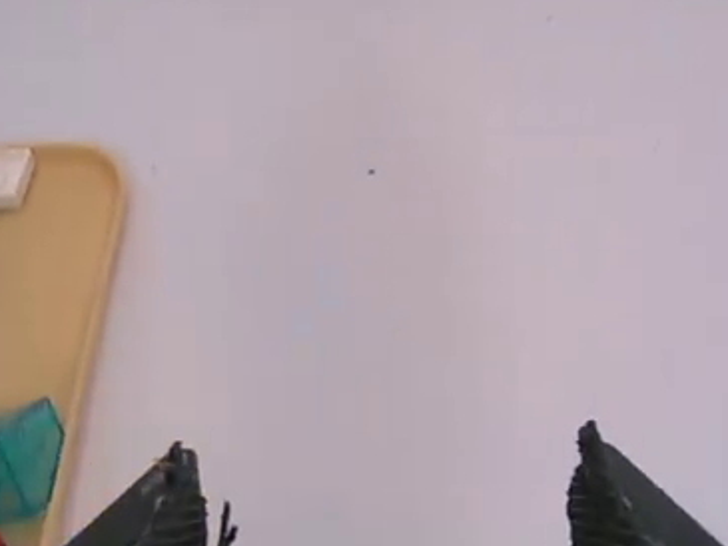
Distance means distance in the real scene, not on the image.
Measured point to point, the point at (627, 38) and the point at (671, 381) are 234 mm apart.
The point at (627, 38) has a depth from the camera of 458 mm.
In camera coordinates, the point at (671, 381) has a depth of 319 mm.
